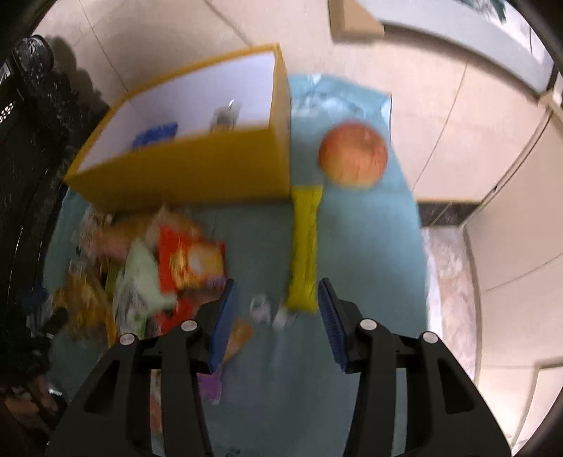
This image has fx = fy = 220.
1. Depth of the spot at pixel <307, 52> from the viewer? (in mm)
309
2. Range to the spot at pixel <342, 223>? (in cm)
23.4
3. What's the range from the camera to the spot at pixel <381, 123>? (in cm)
29.9
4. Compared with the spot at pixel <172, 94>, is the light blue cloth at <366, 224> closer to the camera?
Yes
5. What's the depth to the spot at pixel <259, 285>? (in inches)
8.7
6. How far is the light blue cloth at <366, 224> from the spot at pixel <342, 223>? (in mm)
27
